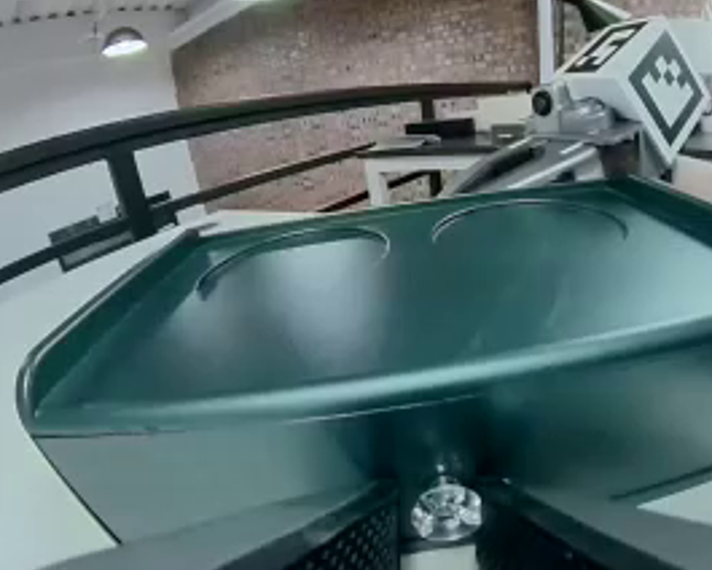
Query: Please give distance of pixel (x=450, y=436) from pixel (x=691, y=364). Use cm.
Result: 6.0 centimeters
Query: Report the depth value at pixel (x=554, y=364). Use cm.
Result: 7.7 centimeters
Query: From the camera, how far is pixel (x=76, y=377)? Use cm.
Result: 11.5 centimeters
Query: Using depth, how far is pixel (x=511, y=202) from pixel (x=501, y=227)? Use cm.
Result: 3.7 centimeters
